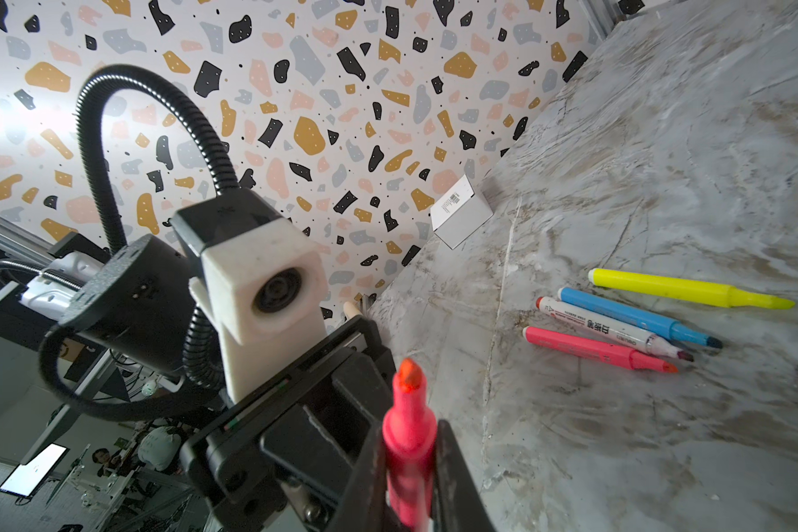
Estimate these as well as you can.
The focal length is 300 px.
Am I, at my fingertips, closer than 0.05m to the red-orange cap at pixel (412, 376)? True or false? true
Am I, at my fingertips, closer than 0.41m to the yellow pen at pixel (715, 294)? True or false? true
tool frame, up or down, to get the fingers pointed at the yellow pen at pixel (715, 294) down
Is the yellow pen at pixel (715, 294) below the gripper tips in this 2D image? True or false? false
